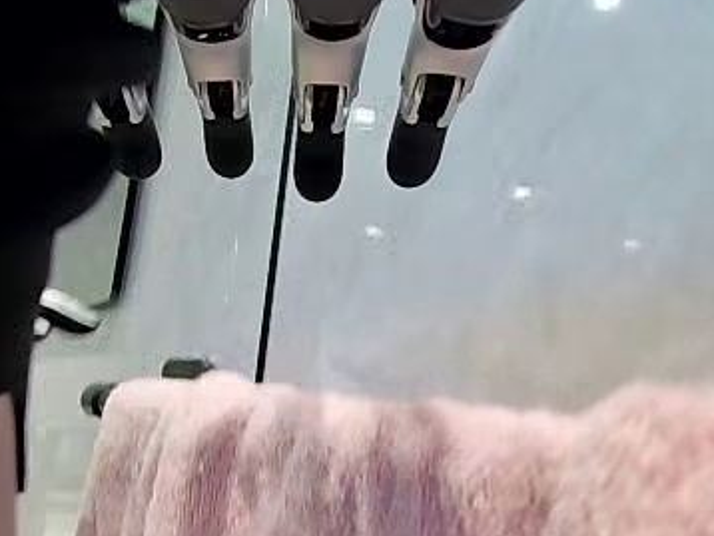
point (54,212) observed depth	5.9 cm.
proximity winner point (623,194) vs point (22,299)	Point (22,299).
point (653,208) compared to point (419,92), nearer	Point (419,92).
point (671,156) depth from viewpoint	22.6 cm.
point (535,371) range from camera	23.3 cm.
